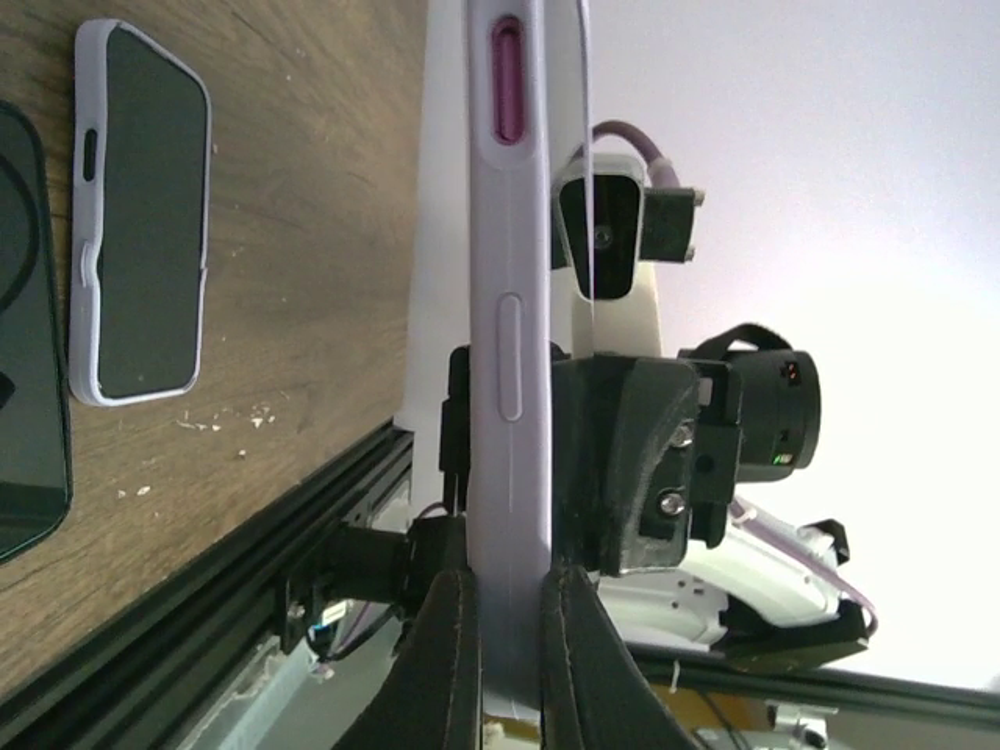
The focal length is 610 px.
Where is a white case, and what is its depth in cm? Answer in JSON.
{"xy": [91, 35], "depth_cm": 22.7}
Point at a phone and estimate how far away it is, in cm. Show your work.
Pixel: (144, 108)
Endpoints: (136, 401), (144, 34)
Size in pixels = sqrt((144 - 136)**2 + (401 - 34)**2) = 367 px
True size ~ 15.2 cm
Distance from the camera = focal length * true size / size in pixels = 610 * 15.2 / 367 = 25.3 cm
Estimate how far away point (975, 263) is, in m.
0.75
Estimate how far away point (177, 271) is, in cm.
28.5
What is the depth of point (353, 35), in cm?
50.1
